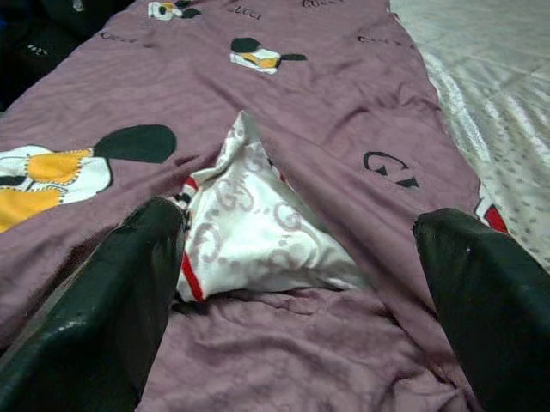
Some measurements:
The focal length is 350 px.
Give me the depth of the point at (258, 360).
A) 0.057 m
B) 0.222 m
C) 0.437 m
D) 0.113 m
B
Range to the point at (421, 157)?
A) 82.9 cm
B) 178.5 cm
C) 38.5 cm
C
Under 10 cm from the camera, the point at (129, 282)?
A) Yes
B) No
A
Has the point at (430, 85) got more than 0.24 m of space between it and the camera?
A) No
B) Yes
B
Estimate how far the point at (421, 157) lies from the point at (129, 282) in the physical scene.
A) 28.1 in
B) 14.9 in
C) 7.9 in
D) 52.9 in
B
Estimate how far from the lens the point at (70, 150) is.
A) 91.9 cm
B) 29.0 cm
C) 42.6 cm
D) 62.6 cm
C
